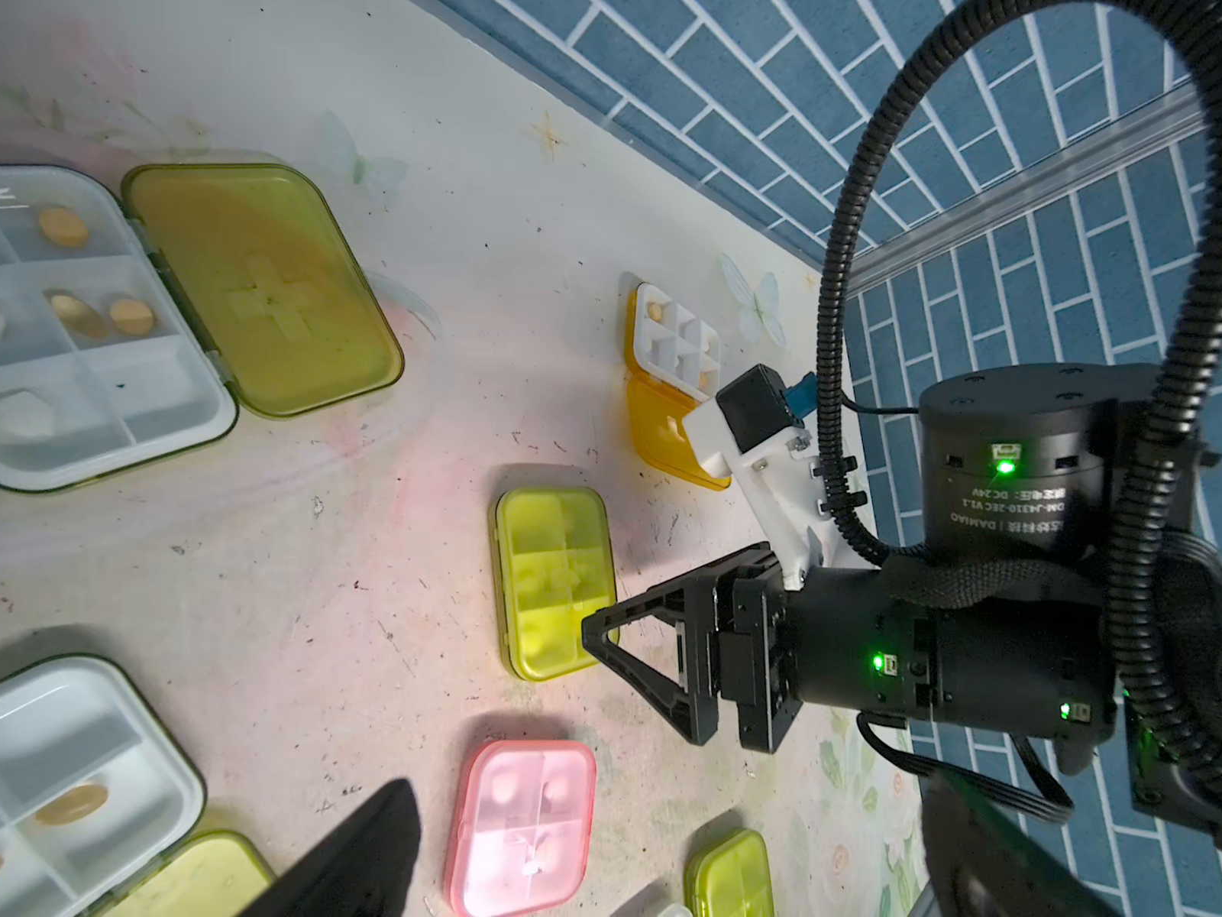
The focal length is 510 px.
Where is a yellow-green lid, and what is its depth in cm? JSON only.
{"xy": [276, 297], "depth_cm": 22.5}
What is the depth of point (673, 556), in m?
0.381
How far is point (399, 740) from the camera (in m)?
0.233
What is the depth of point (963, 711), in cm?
16.5
